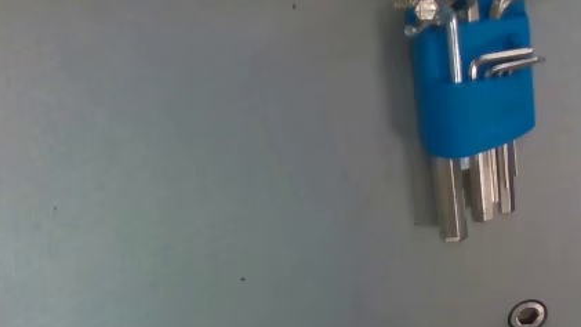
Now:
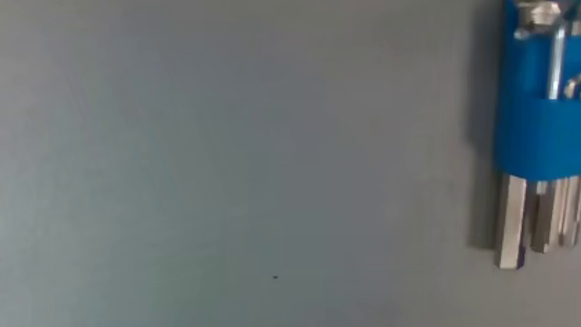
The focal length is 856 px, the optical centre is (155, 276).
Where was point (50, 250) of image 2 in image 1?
[36, 283]
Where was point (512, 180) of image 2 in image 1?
[439, 160]
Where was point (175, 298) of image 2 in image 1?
[157, 310]
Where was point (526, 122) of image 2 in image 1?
[438, 106]
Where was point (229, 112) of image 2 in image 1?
[173, 137]
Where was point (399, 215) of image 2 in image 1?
[346, 207]
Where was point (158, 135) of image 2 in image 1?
[113, 168]
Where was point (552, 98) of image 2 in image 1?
[458, 81]
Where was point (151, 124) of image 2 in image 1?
[105, 159]
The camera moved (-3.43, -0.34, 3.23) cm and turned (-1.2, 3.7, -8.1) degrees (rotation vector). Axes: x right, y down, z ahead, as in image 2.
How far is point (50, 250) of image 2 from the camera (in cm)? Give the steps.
Match in image 1: (36, 283)
Lens distortion: small
Without the rotation = (36, 283) rotated by (1.2, -3.7, 8.1) degrees = (-19, 244)
Disparity in x = -19 - 50 = -69 px
Pixels from centre = -19 - 155 = -174 px
Depth = (focal length · move right - pixels from centre · move ahead) / disparity = (856 · (-3.43) - (-174) · 3.23) / (-69) = (-2936.08 - (-562.02)) / (-69) = -2374.06 / (-69) = 34.4 cm
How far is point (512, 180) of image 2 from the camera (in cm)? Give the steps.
Match in image 1: (439, 160)
Lens distortion: small
Without the rotation = (439, 160) rotated by (1.2, -3.7, 8.1) degrees = (394, 181)
Disparity in x = 394 - 512 = -118 px
Pixels from centre = 394 - 155 = 239 px
Depth = (focal length · move right - pixels from centre · move ahead) / disparity = (856 · (-3.43) - 239 · 3.23) / (-118) = (-2936.08 - 771.97) / (-118) = -3708.05 / (-118) = 31.4 cm
